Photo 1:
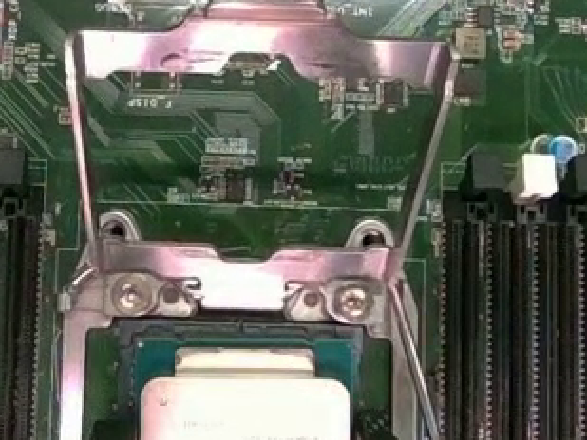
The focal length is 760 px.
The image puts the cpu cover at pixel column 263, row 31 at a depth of 11.3 centimeters.
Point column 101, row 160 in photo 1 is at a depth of 16.2 centimeters.
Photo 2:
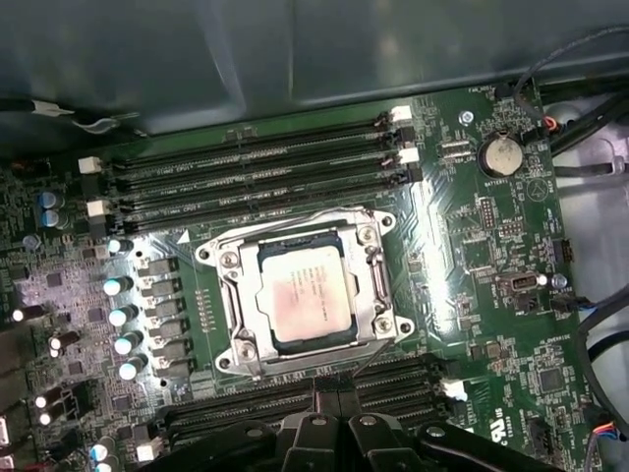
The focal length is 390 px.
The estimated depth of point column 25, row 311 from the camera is 18.1 centimeters.
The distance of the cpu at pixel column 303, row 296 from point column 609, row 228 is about 18.5 centimeters.
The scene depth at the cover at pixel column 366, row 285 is 19.5 centimeters.
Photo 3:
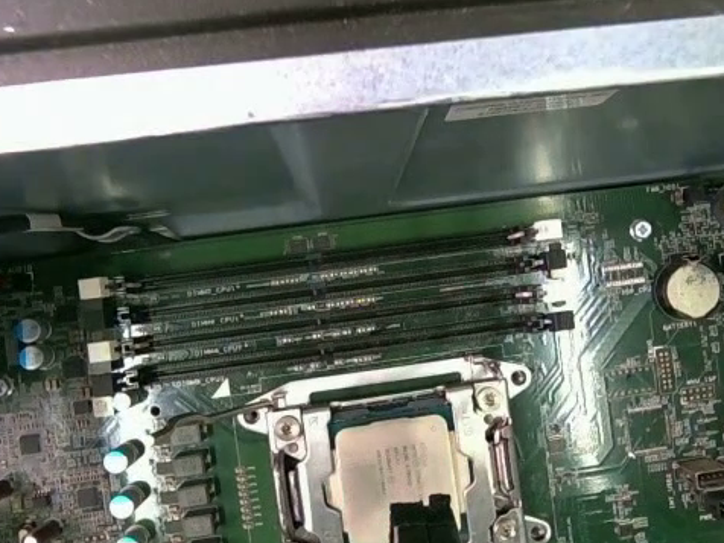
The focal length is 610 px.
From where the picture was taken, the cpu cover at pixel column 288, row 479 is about 20.4 centimeters away.
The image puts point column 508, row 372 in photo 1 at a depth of 17.0 centimeters.
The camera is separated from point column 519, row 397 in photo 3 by 21.1 centimeters.
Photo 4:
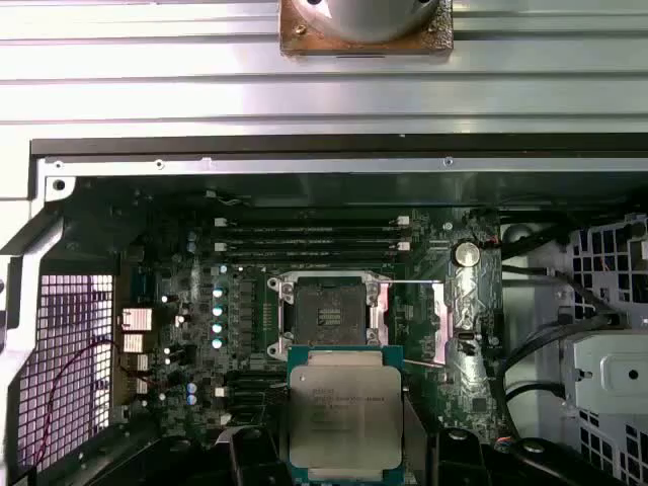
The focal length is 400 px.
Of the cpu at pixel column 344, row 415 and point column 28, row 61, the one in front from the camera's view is the cpu at pixel column 344, row 415.
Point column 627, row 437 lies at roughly 27.6 centimeters from the camera.
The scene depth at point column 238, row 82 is 36.5 centimeters.
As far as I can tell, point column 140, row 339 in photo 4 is 30.8 centimeters from the camera.
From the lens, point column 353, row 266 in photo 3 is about 21.0 centimeters away.
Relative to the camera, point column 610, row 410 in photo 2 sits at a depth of 20.1 centimeters.
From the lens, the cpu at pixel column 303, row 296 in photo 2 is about 19.1 centimeters away.
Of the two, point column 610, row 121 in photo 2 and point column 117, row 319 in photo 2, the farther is point column 610, row 121 in photo 2.
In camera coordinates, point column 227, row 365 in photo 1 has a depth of 15.7 centimeters.
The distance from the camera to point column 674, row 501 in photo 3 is 21.1 centimeters.
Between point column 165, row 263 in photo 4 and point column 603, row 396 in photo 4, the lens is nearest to point column 603, row 396 in photo 4.
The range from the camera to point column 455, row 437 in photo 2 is 10.1 centimeters.
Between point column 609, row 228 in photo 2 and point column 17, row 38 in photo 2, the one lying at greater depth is point column 609, row 228 in photo 2.
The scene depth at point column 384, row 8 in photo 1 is 16.9 centimeters.
